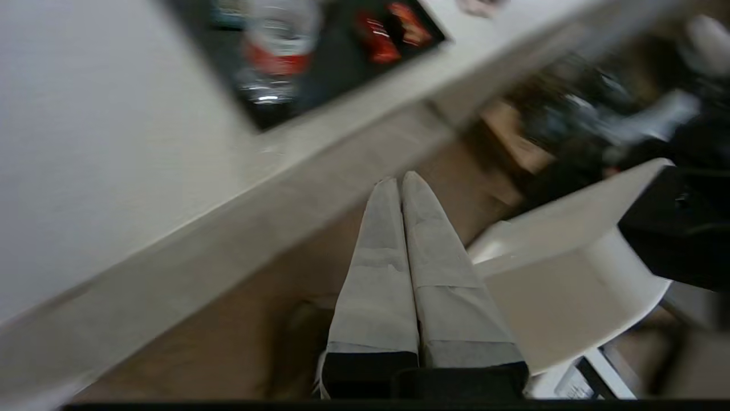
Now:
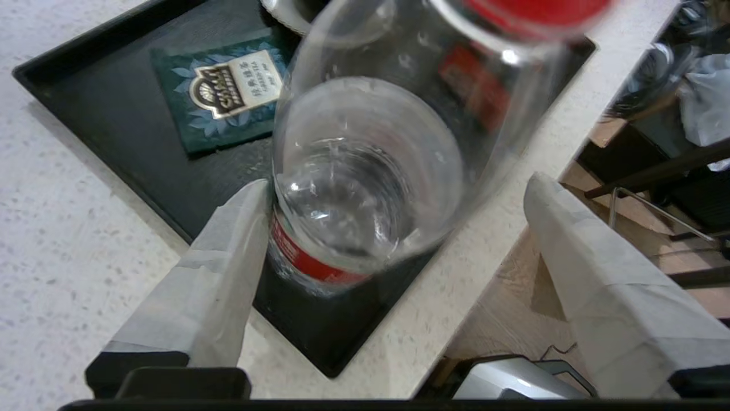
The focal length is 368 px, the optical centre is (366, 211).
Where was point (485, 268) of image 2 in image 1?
[352, 124]
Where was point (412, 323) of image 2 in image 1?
[305, 134]
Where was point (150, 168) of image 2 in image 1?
[186, 22]
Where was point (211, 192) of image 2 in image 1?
[215, 43]
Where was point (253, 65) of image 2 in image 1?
out of view
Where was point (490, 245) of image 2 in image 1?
[358, 114]
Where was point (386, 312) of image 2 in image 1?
[291, 120]
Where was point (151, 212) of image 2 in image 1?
[182, 43]
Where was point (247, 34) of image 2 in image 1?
out of view
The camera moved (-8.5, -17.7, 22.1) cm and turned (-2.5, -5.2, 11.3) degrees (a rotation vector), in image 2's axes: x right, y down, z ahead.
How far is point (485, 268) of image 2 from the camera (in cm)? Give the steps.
In image 1: (352, 124)
Lens distortion: small
Without the rotation = (352, 124) rotated by (2.5, 5.2, -11.3) degrees = (367, 108)
Shift in y = 108 − 268 = -160 px
Pixels from centre = 108 − 211 = -103 px
Depth = (focal length × move down − pixels from centre × move ahead) ÷ shift = (368 × (-17.7) − (-103) × 22.1) ÷ (-160) = (-6513.6 − (-2276.3)) ÷ (-160) = -4237.3 ÷ (-160) = 26.5 cm
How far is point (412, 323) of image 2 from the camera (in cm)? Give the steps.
In image 1: (305, 134)
Lens distortion: small
Without the rotation = (305, 134) rotated by (2.5, 5.2, -11.3) degrees = (323, 128)
Shift in y = 128 − 323 = -195 px
Pixels from centre = 128 − 211 = -83 px
Depth = (focal length × move down − pixels from centre × move ahead) ÷ shift = (368 × (-17.7) − (-83) × 22.1) ÷ (-195) = (-6513.6 − (-1834.3)) ÷ (-195) = -4679.3 ÷ (-195) = 24.0 cm
